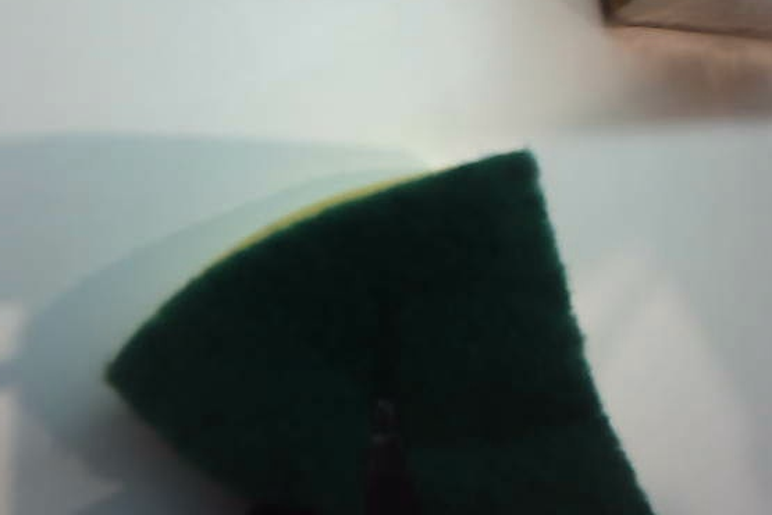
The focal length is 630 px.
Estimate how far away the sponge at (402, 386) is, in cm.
9.1
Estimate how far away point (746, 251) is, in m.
0.16
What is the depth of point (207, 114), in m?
0.10
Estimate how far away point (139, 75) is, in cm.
10.1
